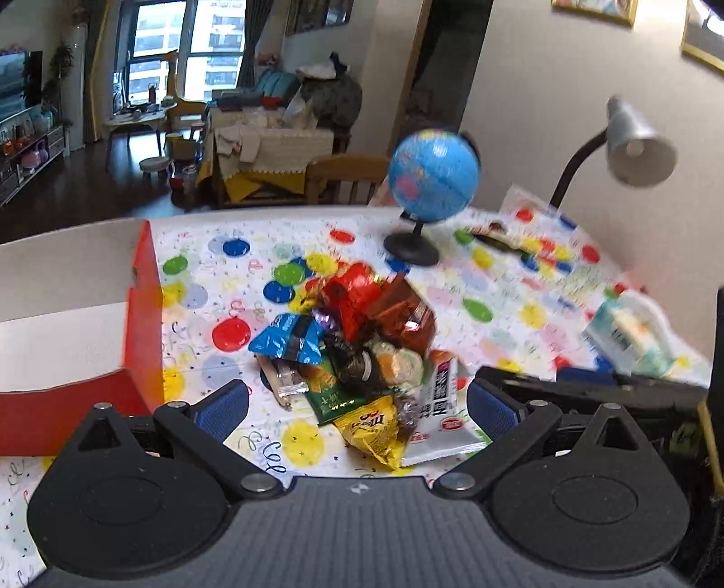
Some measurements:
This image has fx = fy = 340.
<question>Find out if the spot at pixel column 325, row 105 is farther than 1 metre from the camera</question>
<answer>yes</answer>
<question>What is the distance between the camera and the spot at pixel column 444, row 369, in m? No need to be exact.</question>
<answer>Maybe 0.3 metres.</answer>
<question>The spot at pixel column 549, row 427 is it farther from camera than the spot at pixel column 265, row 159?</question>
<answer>no</answer>
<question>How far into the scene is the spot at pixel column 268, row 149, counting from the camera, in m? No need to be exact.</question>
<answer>Roughly 1.7 metres from the viewpoint.</answer>
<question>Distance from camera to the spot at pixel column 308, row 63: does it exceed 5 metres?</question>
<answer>no</answer>
